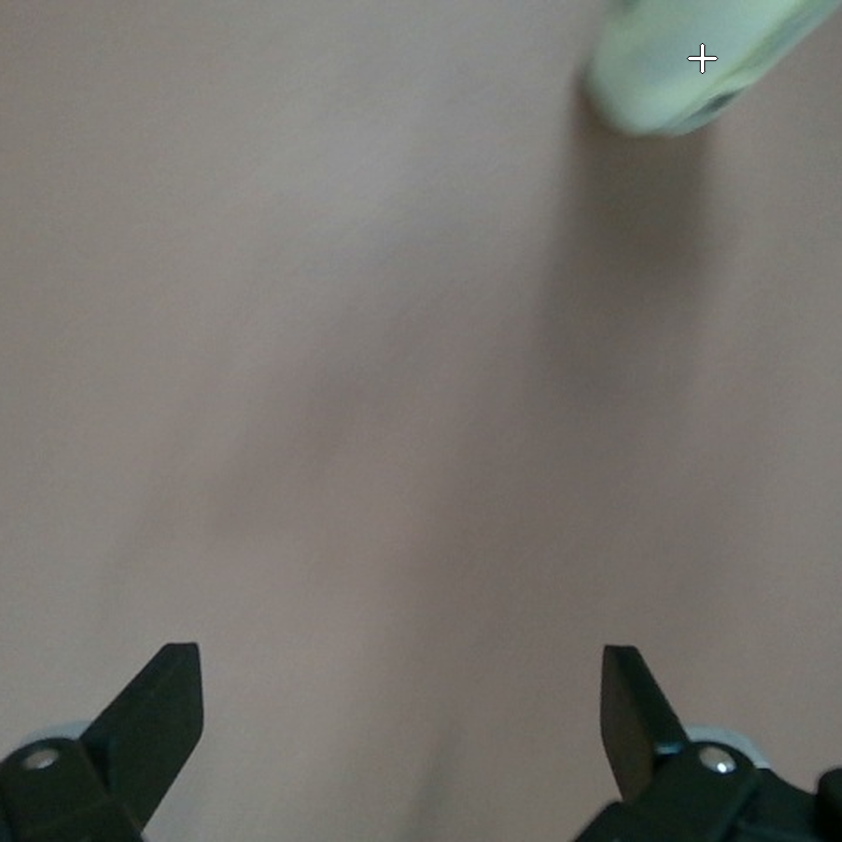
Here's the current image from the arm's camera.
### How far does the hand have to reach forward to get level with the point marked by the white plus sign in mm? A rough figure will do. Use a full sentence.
The forward distance from the fingertips along the gripper's axis to the point marked by the white plus sign is 105 millimeters.

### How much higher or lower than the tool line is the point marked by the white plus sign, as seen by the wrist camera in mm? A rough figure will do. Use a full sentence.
In the gripper frame, the vertical correction needed to align with the point marked by the white plus sign is 192 millimeters up.

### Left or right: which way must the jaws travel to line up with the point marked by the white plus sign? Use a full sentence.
To line up with the point marked by the white plus sign, the gripper must shift right.

